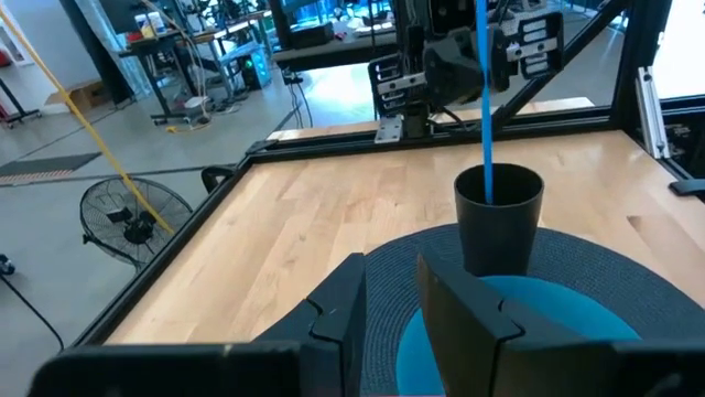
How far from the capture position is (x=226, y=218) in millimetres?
619

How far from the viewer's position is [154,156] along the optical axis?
358.1 centimetres

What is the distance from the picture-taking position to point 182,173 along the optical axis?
3079mm

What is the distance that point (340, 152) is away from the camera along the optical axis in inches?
29.14

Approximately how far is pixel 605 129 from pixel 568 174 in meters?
0.169

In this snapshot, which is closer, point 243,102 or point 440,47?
point 440,47

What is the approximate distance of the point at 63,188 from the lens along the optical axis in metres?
3.381

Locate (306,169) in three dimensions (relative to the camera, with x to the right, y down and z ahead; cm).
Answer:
(-9.7, -6.7, 71.7)

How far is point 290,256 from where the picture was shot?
0.501 meters

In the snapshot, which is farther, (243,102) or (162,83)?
(162,83)

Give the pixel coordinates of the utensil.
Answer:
(485,99)

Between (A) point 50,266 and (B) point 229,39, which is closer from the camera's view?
(A) point 50,266

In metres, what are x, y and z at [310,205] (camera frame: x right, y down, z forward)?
(-0.076, 0.005, 0.602)

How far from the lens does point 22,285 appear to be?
2155 mm

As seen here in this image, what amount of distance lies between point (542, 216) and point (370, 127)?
1.504ft

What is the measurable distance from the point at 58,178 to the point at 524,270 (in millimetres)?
4567

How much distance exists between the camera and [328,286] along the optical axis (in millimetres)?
81

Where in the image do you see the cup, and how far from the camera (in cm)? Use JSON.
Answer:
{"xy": [499, 215], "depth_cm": 29.5}

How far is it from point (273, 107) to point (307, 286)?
4022mm
